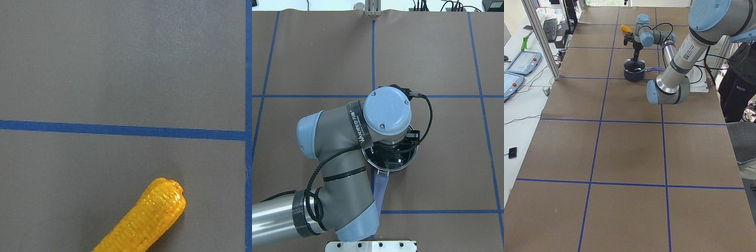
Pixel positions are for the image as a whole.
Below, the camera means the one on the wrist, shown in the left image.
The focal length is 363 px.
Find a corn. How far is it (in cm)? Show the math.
Position in the image: (133, 235)
Endpoints: (118, 223), (148, 249)
Apparent size = √((148 - 118)² + (249 - 223)²) = 40 px
Real size ≈ 3.5 cm
Depth = focal length · real size / apparent size = 363 · 3.5 / 40 = 31.8 cm
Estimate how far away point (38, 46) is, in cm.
41.4
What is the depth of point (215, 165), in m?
0.377
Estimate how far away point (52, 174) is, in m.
0.381
